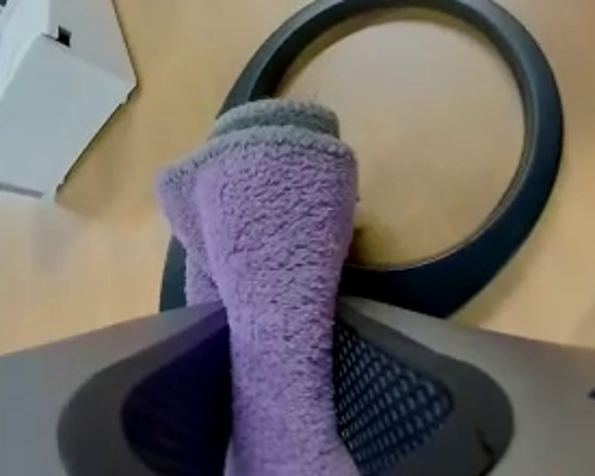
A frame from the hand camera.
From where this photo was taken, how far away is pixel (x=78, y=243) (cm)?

24.6 centimeters

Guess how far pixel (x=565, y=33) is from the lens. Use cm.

10.2 centimeters

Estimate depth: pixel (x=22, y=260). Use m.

0.305 meters

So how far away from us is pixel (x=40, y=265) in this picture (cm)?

28.3 centimeters

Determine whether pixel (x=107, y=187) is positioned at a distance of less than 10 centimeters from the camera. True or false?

false

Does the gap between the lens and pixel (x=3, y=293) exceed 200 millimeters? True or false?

true

